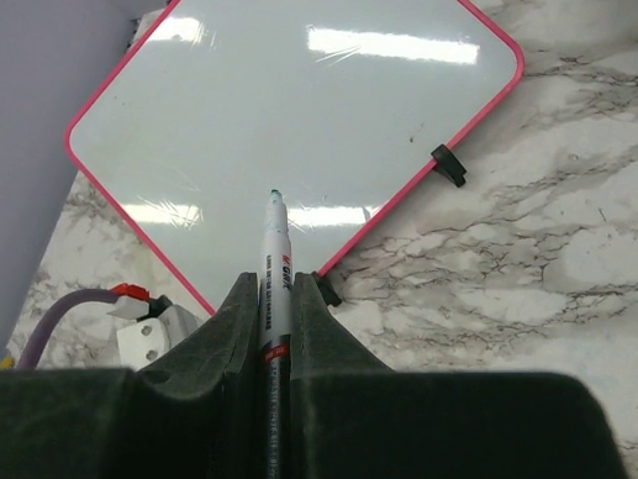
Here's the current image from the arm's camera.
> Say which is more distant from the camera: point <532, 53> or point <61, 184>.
point <61, 184>
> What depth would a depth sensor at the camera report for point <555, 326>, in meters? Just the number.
0.349
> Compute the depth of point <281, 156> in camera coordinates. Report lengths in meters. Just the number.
0.429
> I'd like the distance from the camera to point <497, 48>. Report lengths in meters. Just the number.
0.395
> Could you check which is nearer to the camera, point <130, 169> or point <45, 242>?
point <130, 169>
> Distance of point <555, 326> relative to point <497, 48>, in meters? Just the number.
0.223
